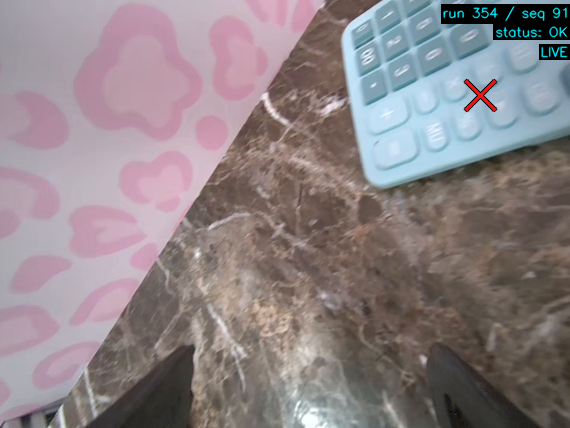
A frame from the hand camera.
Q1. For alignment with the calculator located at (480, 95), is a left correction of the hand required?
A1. no

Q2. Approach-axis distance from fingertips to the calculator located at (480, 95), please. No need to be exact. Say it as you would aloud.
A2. seven centimetres

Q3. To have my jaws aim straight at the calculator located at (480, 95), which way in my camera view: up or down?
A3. up

